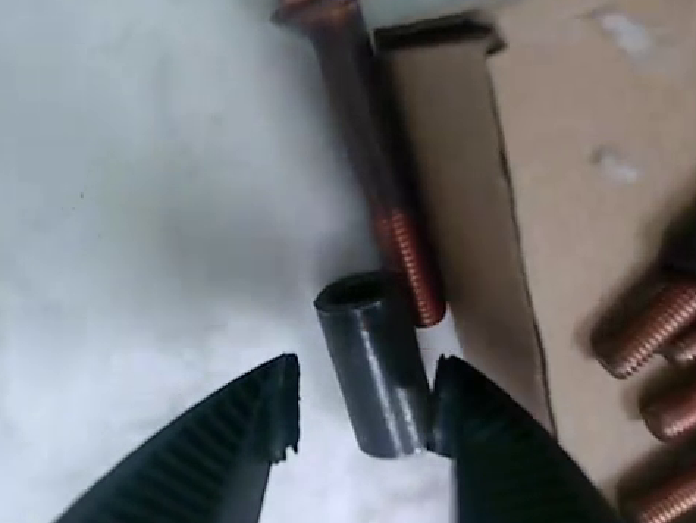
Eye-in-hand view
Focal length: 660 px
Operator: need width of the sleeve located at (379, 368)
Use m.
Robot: About 0.017 m.
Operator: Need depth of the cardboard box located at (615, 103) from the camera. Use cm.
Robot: About 14.1 cm.
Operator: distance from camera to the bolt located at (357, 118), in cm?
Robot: About 12.1 cm.
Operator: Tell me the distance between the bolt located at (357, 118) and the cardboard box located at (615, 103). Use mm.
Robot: About 59 mm.
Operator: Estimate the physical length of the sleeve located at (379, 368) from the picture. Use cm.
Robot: About 3.8 cm.
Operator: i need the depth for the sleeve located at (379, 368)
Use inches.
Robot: About 5.0 in.
